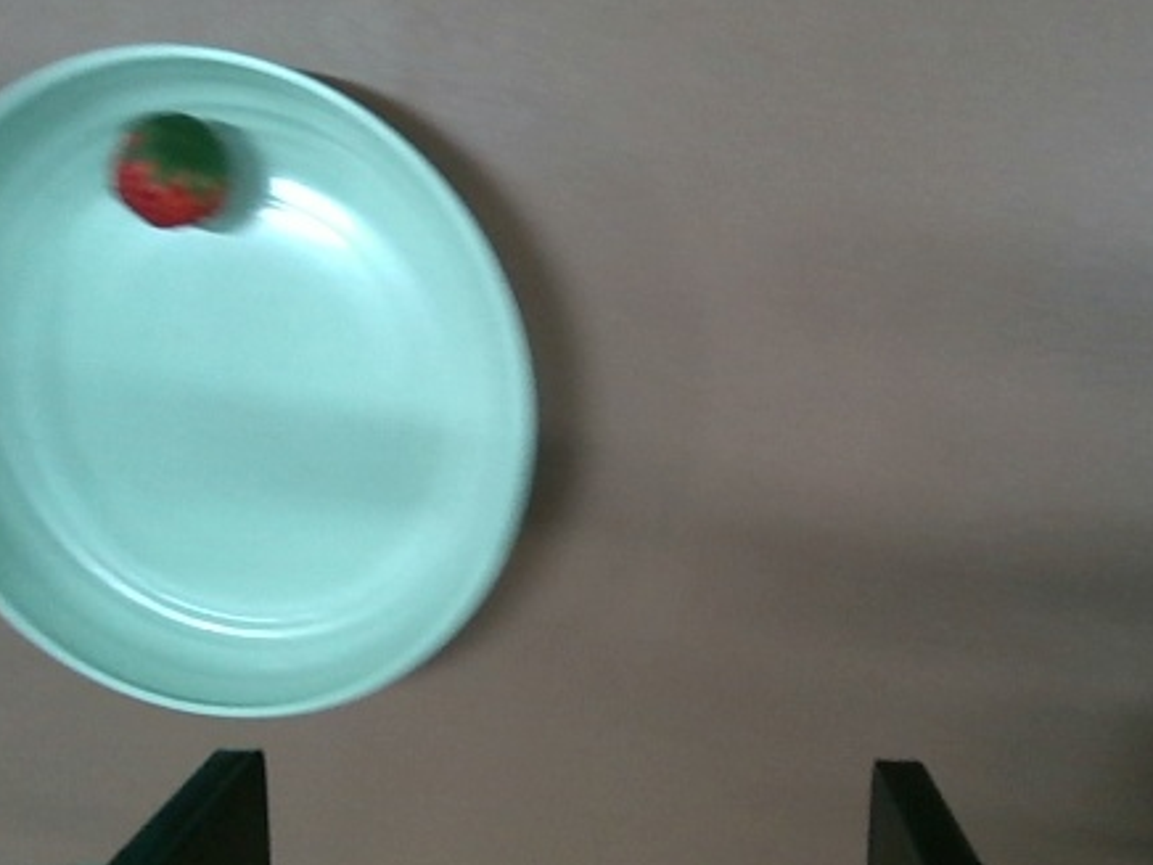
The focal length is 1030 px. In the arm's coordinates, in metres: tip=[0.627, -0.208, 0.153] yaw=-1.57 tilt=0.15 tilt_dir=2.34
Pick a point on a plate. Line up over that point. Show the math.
Plate: at (218, 456)
Spot straight below the gripper: (656, 533)
Error right in the picture ≈ -0.137 m
Error up in the picture ≈ 0.025 m
Picture right, in the arm's axes = (cos(yaw), sin(yaw)) = (cos(-1.57), sin(-1.57)) = (0.001, -1.000)
Picture up, in the arm's axes = (-sin(yaw), cos(yaw)) = (1.000, 0.001)
Move = error right * picture right + error up * picture up = -0.137 * (0.001, -1.000) + 0.025 * (1.000, 0.001) = (0.025, 0.137) m
New position = tip + move = (0.627, -0.208) + (0.025, 0.137) = (0.652, -0.071) m
Length of the move = sqrt(0.025^2 + 0.137^2) = 0.139 m
Lined up before moving (within 0.02 m)? 0.139 >= 0.02, so no
